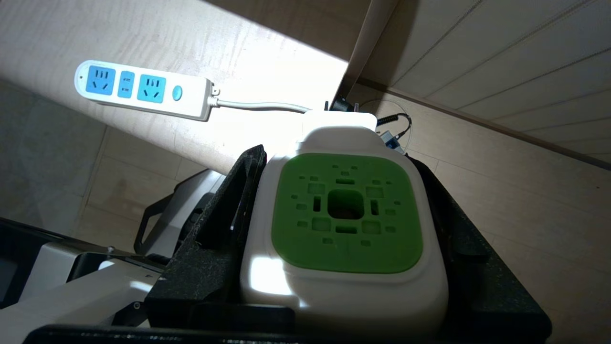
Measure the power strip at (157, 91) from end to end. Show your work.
Real size ~ 17.4 cm
Endpoints: (74, 78), (211, 100)
Apparent size = sqrt((211 - 74)**2 + (100 - 78)**2) = 139 px
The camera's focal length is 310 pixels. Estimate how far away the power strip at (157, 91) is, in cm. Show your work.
Distance from the camera = focal length * real size / apparent size = 310 * 17.4 / 139 = 38.8 cm
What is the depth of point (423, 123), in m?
1.17
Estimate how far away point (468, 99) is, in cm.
93.9
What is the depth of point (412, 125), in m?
1.17
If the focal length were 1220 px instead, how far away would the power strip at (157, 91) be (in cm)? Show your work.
Distance from the camera = focal length * real size / apparent size = 1220 * 17.4 / 139 = 152.7 cm
